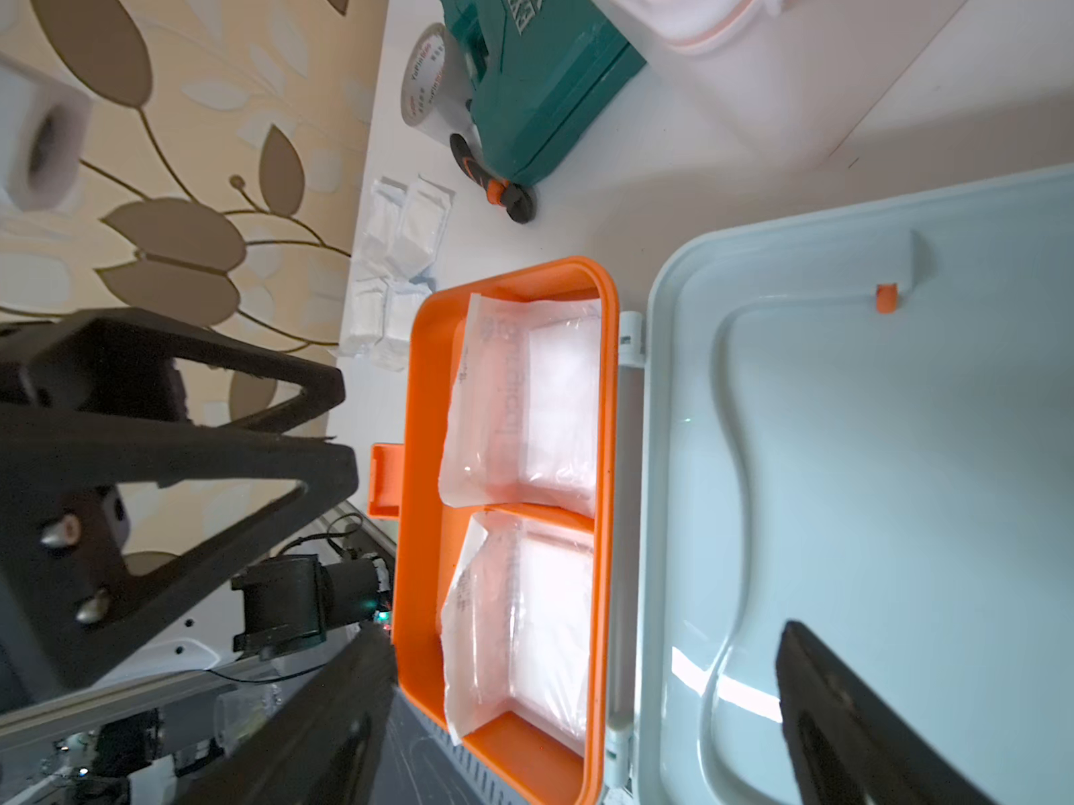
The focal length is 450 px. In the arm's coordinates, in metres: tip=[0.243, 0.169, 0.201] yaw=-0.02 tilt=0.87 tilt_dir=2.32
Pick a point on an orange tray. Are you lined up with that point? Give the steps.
Orange tray: pixel (550, 775)
Where the gripper would land if lowered straight down: (745, 565)
Gap right in the picture ≈ -0.085 m
Gap up in the picture ≈ -0.095 m
Picture right, in the arm's axes = (cos(yaw), sin(yaw)) = (cos(-0.02), sin(-0.02)) = (1.000, -0.020)
Picture up, in the arm's axes = (-sin(yaw), cos(yaw)) = (0.020, 1.000)
Move = gap right × picture right + gap up × picture up = -0.085 × (1.000, -0.020) + (-0.095) × (0.020, 1.000) = (-0.087, -0.093) m
Goal = tip + move = (0.243, 0.169) + (-0.087, -0.093) = (0.156, 0.076) m
Distance to move = √((-0.087)² + (-0.093)²) = 0.127 m
Lined up (within 0.02 m)? 0.127 ≥ 0.02, so no
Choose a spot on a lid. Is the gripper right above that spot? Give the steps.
Lid: pixel (930, 479)
Where the gripper would land if lowered straight down: (745, 565)
Gap right in the picture ≈ 0.057 m
Gap up in the picture ≈ 0.032 m
Picture right, in the arm's axes = (cos(yaw), sin(yaw)) = (cos(-0.02), sin(-0.02)) = (1.000, -0.020)
Picture up, in the arm's axes = (-sin(yaw), cos(yaw)) = (0.020, 1.000)
Move = gap right × picture right + gap up × picture up = 0.057 × (1.000, -0.020) + 0.032 × (0.020, 1.000) = (0.058, 0.031) m
Goal = tip + move = (0.243, 0.169) + (0.058, 0.031) = (0.301, 0.200) m
Distance to move = √(0.058² + 0.031²) = 0.066 m
Lined up (within 0.02 m)? 0.066 ≥ 0.02, so no
